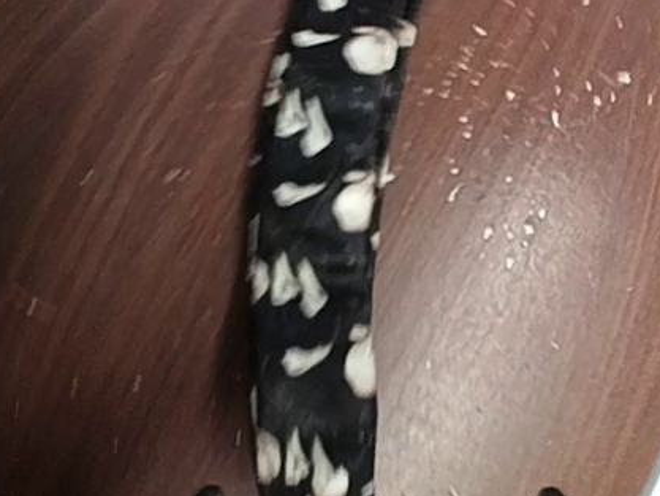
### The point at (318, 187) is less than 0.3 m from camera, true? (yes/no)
yes

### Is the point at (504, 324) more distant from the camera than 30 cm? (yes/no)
no

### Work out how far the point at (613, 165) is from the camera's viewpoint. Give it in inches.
7.7 in

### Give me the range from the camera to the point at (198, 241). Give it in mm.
169 mm

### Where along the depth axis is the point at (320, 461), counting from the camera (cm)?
14.8 cm

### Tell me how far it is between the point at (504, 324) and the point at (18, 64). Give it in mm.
200 mm

